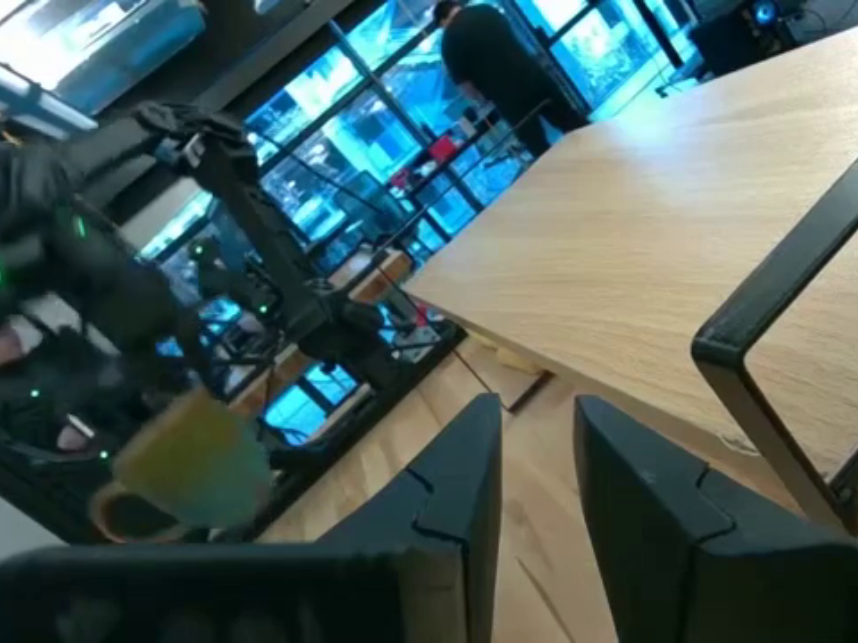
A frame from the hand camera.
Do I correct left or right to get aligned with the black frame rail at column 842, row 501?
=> right
